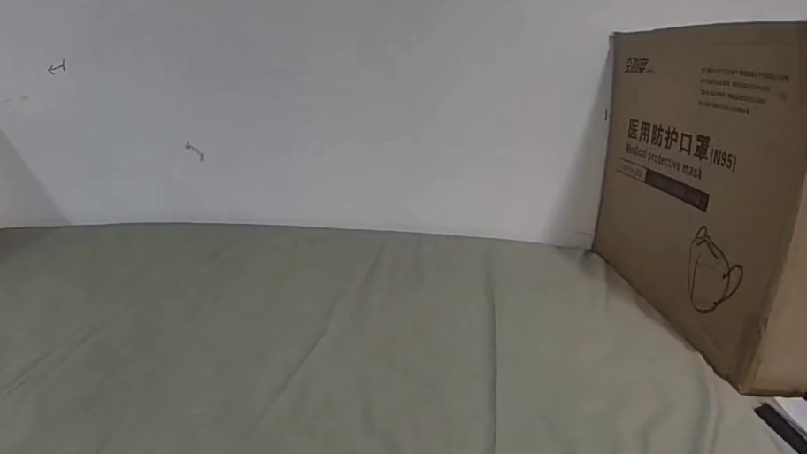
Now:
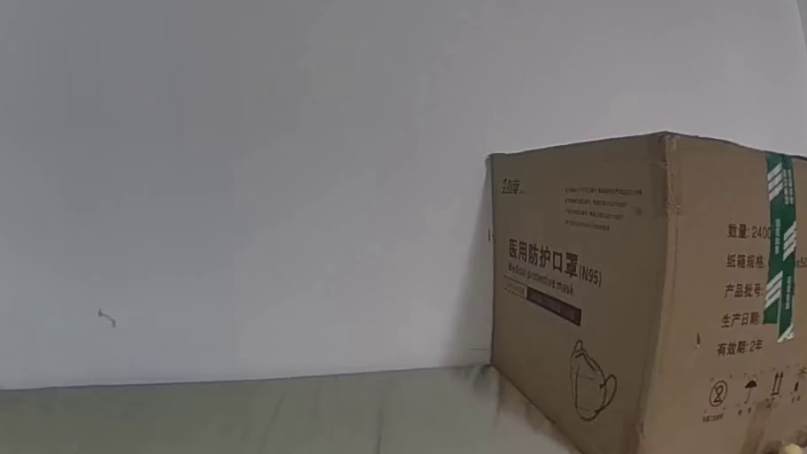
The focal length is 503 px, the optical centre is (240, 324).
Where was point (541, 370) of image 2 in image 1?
[654, 258]
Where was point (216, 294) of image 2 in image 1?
[316, 135]
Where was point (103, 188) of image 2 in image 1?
[202, 15]
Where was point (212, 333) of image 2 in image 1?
[308, 176]
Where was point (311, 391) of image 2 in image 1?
[412, 246]
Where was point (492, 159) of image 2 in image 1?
[616, 37]
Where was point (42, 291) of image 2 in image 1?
[125, 122]
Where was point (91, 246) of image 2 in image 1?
[184, 75]
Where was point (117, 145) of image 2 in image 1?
out of view
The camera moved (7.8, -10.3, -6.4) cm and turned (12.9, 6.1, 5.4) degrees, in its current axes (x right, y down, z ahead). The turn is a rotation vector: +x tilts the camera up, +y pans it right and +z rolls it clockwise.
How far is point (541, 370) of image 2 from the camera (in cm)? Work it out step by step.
Match in image 1: (654, 258)
Lens distortion: too large to triangulate
Estimated depth ≈ 85.6 cm
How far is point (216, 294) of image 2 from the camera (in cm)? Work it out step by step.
Match in image 1: (316, 135)
Lens distortion: too large to triangulate
Estimated depth ≈ 115.2 cm
